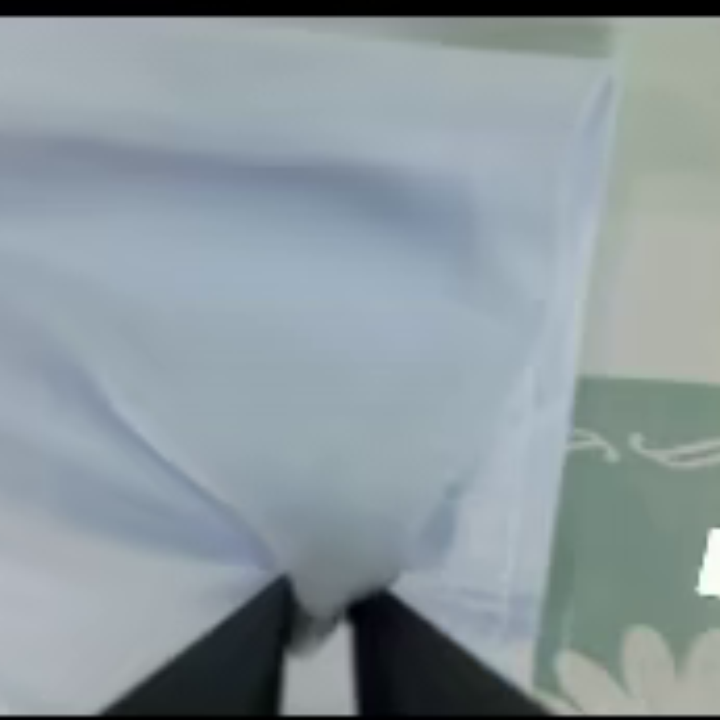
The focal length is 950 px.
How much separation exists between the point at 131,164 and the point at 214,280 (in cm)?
3.6

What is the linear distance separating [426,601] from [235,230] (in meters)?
0.12

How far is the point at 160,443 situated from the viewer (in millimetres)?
278

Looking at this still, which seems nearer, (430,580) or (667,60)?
(667,60)

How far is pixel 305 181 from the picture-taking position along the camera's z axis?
23.4 cm

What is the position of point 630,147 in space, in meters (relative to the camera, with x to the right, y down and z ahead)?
(0.058, -0.045, 0.212)

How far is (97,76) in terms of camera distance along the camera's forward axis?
23.4 centimetres

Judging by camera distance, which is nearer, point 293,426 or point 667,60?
point 667,60

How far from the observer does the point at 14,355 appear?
10.88 inches

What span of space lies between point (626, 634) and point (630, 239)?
0.370 ft

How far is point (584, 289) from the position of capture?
0.23m

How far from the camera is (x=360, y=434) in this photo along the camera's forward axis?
0.26 m

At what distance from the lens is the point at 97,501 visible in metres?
0.29

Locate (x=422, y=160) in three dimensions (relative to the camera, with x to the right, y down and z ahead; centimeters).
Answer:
(1.4, -4.6, 22.3)

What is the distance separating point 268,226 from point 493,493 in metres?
0.09

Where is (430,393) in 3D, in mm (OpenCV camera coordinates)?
(18, 9, 247)

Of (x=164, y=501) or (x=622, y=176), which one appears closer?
(x=622, y=176)

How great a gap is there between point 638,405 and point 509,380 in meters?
0.03

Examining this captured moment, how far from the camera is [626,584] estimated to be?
0.846 feet

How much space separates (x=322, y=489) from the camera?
0.27 m

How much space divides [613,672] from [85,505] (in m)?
0.17
